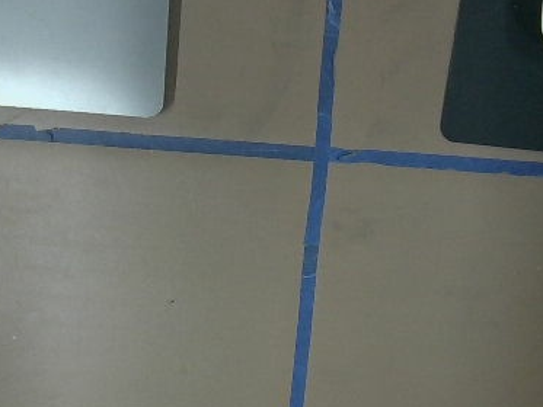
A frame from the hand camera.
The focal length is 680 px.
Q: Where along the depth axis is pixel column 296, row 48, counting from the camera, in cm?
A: 44.1 centimeters.
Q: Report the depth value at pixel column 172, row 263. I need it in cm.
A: 46.2 centimeters.
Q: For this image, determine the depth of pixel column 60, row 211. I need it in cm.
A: 45.3 centimeters.
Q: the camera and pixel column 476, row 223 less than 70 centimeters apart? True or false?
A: True.
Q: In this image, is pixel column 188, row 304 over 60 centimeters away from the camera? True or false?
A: False.
